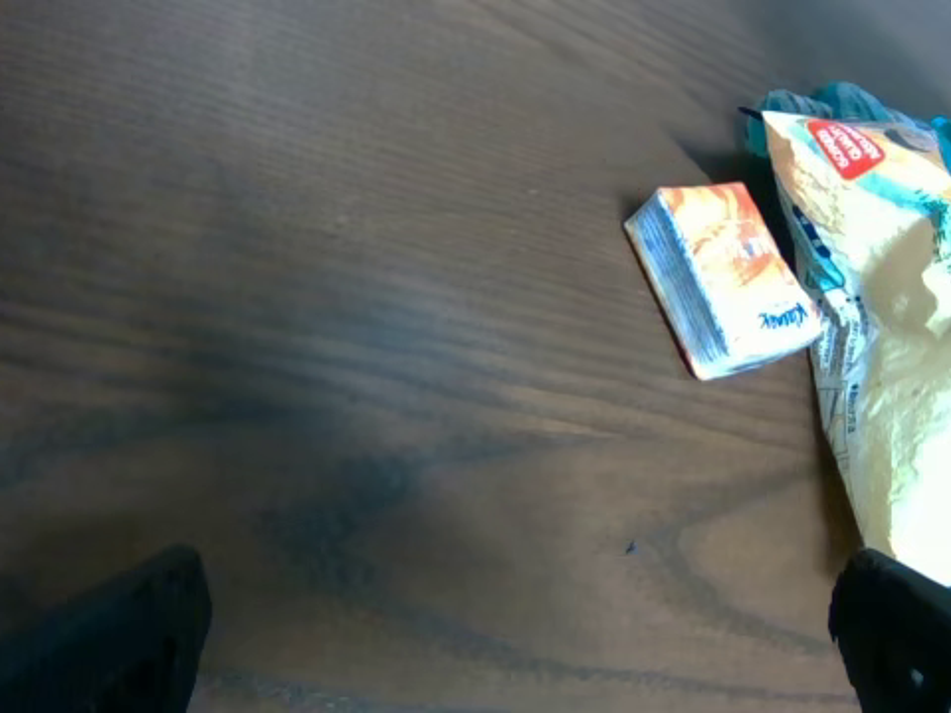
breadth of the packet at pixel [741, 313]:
5.2 cm
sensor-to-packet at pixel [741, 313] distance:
23.5 cm
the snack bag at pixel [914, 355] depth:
24.3 cm
